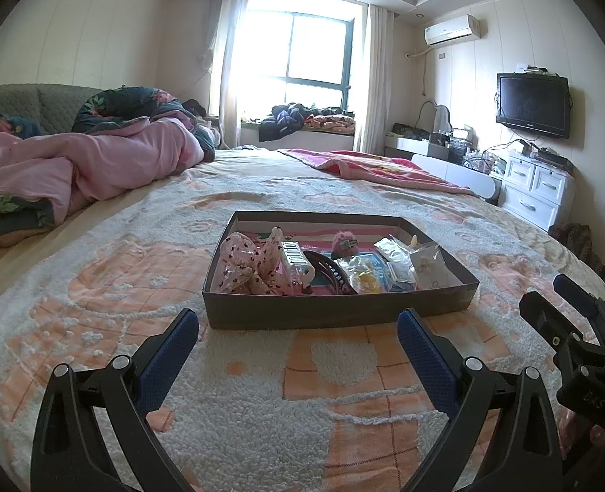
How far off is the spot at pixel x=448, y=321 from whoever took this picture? Approximately 0.227 m.
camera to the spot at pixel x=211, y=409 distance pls Approximately 0.129 m.
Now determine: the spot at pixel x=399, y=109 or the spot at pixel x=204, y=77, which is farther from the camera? The spot at pixel x=399, y=109.
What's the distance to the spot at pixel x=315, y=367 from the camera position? Approximately 0.175 m.
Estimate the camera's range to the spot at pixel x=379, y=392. Approximately 0.153 m.
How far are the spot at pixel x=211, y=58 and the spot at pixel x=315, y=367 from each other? Approximately 3.076 m.
